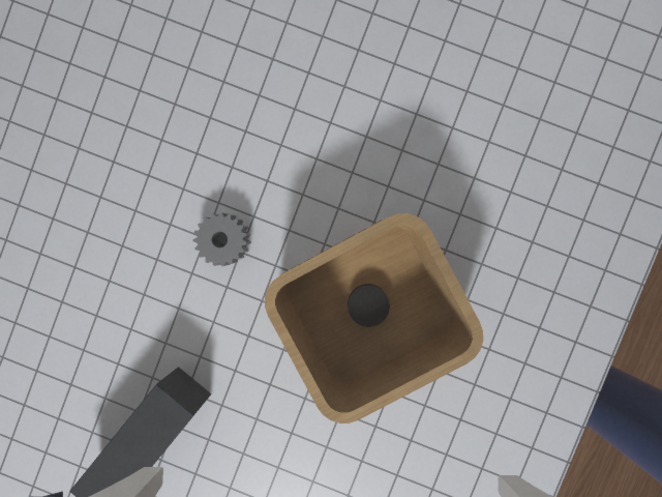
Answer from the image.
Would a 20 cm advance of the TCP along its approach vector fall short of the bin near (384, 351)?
yep

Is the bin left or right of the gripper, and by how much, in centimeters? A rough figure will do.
right: 5

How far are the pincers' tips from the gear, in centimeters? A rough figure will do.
28

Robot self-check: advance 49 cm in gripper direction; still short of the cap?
nope

